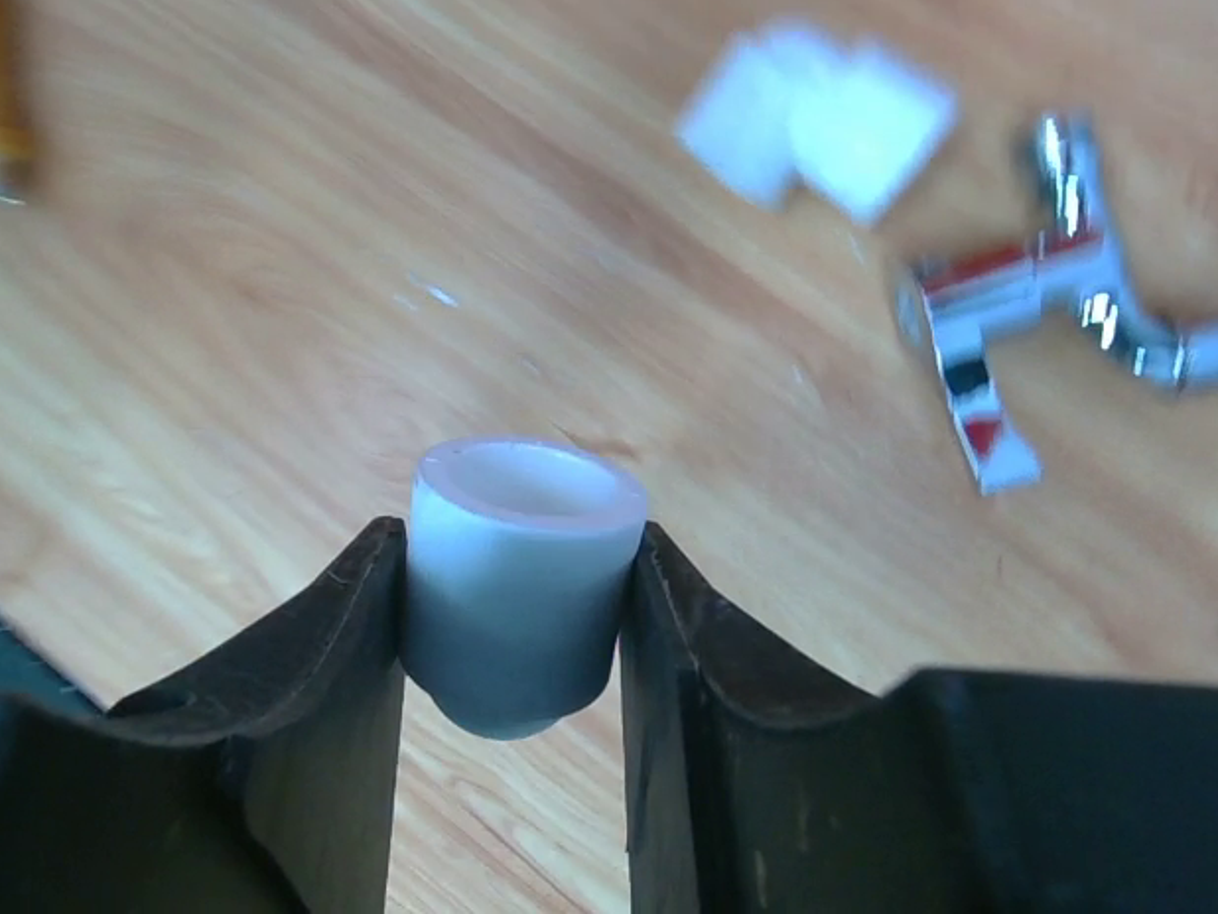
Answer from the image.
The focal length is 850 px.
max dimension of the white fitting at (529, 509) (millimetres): 43
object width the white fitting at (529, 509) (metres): 0.030
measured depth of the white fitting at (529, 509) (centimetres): 11.4
